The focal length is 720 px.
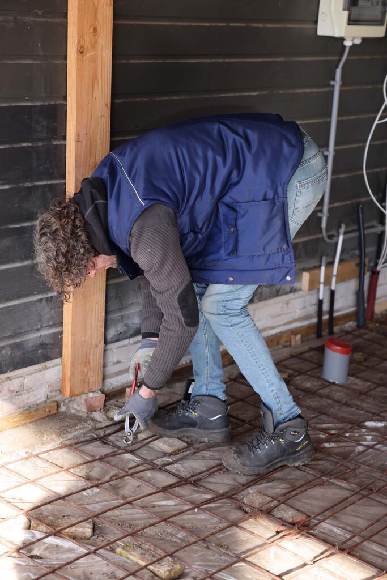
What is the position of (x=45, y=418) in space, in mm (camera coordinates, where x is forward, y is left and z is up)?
(2971, 607, -527)

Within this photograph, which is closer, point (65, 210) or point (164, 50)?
point (65, 210)

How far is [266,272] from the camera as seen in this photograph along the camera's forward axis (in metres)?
2.49

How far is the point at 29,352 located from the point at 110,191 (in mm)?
921

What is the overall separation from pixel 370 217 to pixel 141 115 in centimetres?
183

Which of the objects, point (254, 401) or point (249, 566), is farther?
point (254, 401)

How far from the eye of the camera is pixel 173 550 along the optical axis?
2188 millimetres

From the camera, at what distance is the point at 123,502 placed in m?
2.45

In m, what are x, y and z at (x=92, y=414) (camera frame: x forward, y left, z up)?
(3.04, 0.43, -0.52)

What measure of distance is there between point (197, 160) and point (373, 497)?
1330 millimetres

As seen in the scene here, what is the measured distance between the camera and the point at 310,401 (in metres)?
3.29

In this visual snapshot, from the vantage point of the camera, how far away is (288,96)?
3.49 meters

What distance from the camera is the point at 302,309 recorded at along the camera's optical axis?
4004 millimetres

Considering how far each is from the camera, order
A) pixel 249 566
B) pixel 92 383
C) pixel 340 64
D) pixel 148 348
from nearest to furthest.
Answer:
pixel 249 566 < pixel 148 348 < pixel 92 383 < pixel 340 64

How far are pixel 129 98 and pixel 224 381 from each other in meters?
1.39

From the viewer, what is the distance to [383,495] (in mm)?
2566

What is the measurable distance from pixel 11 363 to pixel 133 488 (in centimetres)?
70

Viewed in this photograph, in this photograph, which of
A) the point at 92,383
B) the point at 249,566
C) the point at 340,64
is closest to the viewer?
the point at 249,566

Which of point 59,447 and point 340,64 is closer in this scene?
point 59,447

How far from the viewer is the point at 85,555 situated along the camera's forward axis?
2145 mm

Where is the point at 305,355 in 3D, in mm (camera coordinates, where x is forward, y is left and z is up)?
(3795, -585, -346)

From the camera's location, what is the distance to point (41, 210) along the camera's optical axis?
8.62 ft

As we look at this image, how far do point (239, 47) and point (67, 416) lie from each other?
5.78ft
